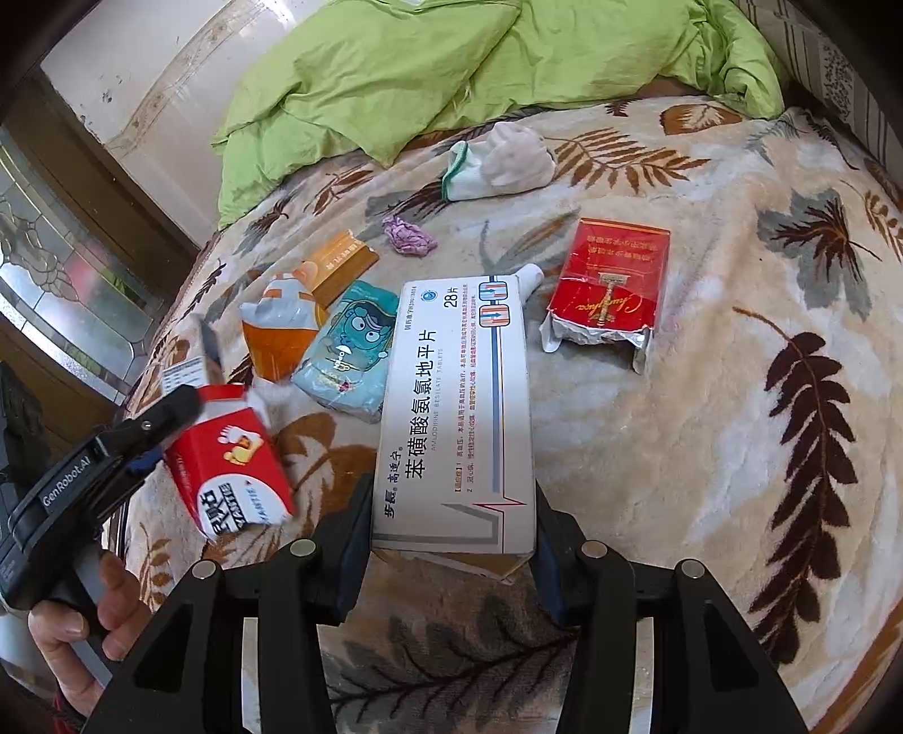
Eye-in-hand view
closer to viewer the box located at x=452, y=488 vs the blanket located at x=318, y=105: box
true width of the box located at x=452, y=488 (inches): 1.9
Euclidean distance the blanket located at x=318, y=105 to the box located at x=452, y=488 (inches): 21.6
